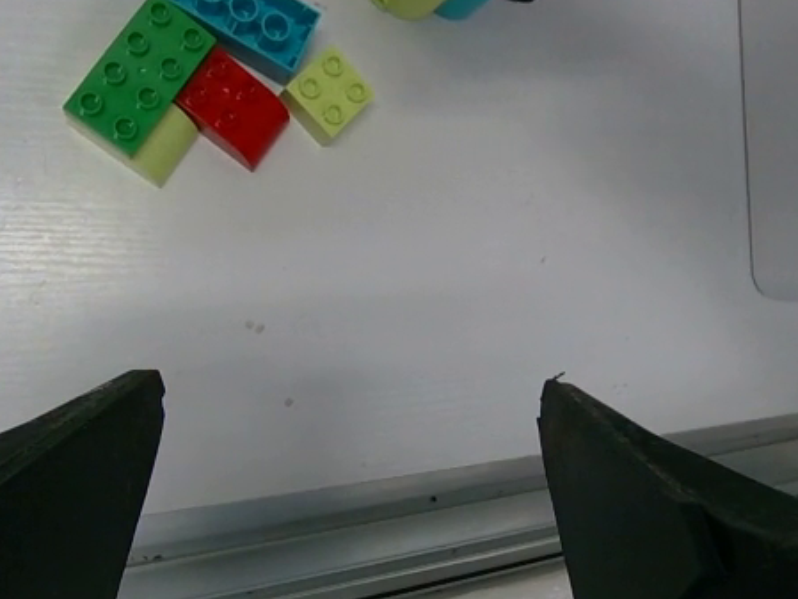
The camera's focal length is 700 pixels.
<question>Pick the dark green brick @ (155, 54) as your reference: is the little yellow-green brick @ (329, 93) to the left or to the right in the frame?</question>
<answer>right</answer>
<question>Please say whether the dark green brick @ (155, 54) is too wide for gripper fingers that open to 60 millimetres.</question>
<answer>No.</answer>
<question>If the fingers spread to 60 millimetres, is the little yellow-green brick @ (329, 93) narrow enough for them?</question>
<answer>Yes.</answer>
